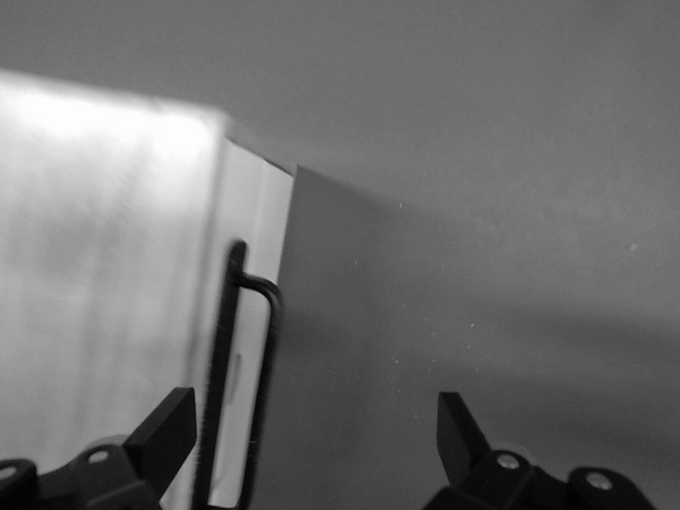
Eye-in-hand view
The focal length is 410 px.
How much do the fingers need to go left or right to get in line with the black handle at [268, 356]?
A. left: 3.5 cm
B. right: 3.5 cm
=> A
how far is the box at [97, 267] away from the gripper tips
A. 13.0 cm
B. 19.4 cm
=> A
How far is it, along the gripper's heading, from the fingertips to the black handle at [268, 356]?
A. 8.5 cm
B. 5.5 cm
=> A
